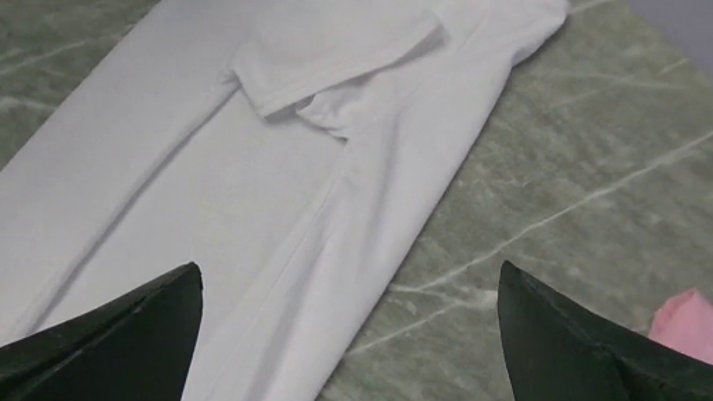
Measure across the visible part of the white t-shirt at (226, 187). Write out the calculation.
True span: about 27.3 cm
Opposite edges: (76, 90), (382, 288)
Apparent span = sqrt((382 - 76)^2 + (288 - 90)^2) = 364 px
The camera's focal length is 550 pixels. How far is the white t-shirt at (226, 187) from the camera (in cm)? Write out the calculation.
Distance = focal length * true span / apparent span = 550 * 27.3 / 364 = 41.2 cm
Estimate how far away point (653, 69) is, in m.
0.449
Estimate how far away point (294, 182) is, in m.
0.400
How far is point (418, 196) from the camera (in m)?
0.402
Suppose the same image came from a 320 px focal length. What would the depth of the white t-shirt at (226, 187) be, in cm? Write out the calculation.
Distance = focal length * true span / apparent span = 320 * 27.3 / 364 = 24.0 cm
